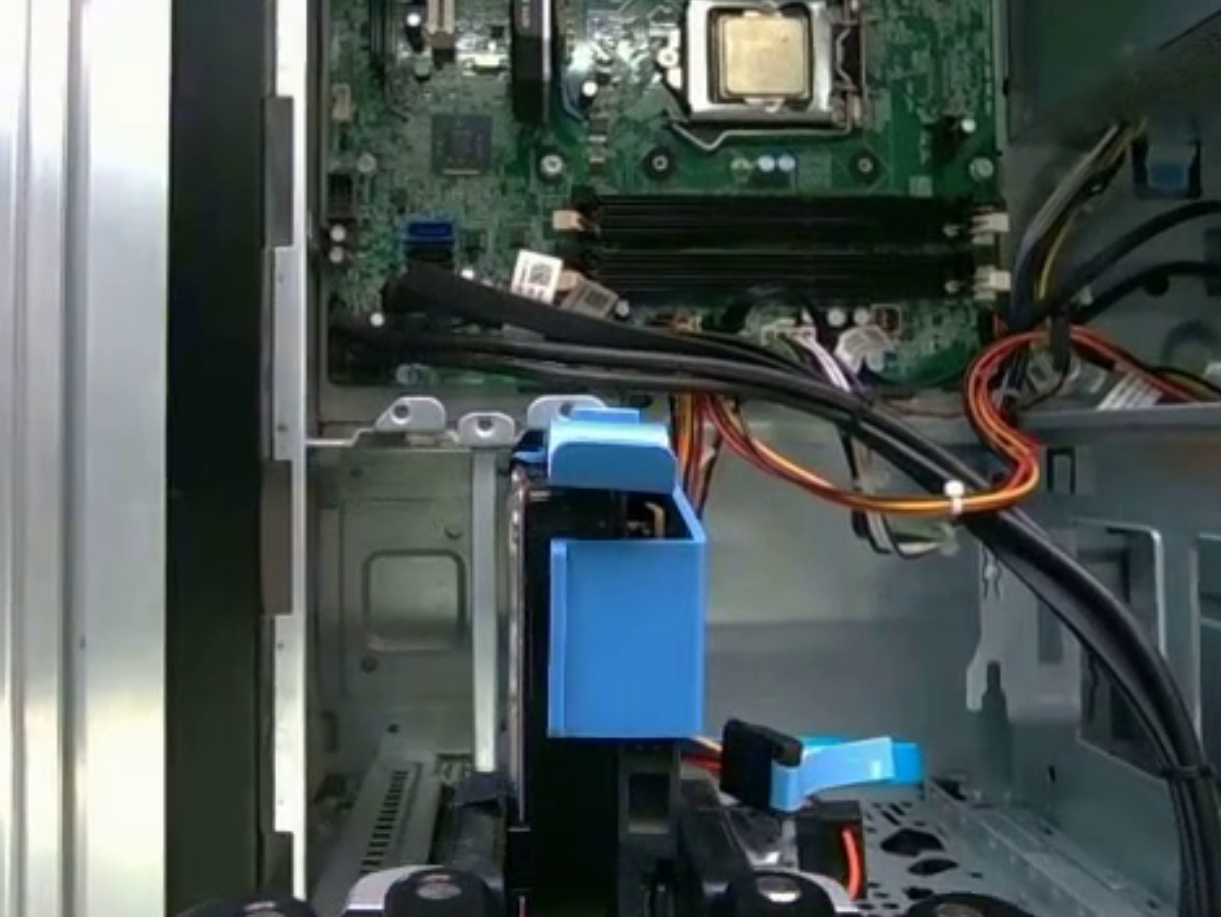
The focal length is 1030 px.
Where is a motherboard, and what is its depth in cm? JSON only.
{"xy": [658, 19], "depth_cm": 36.9}
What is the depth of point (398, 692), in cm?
37.0
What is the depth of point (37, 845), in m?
0.369
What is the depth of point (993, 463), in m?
0.351
